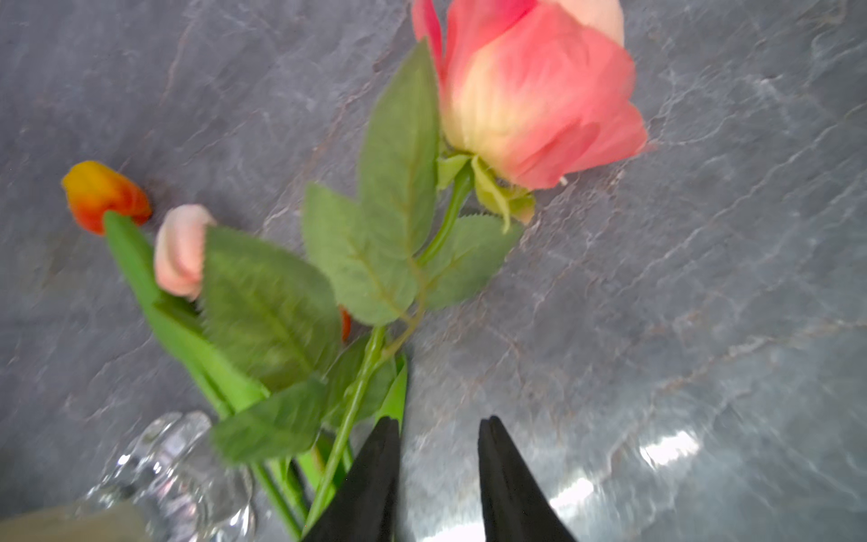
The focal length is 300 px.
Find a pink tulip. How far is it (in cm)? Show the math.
Position in the image: (179, 254)
Edge pixels: (172, 293), (192, 204)
Size in pixels = √((192 - 172)² + (293 - 204)²) = 91 px
Physical size ≈ 4.3 cm
Distance = focal length · physical size / size in pixels = 300 · 4.3 / 91 = 14.2 cm
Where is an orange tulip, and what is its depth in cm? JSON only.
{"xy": [100, 190], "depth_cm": 16.7}
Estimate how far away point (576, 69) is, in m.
0.08
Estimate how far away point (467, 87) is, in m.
0.09
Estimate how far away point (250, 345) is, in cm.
9.7
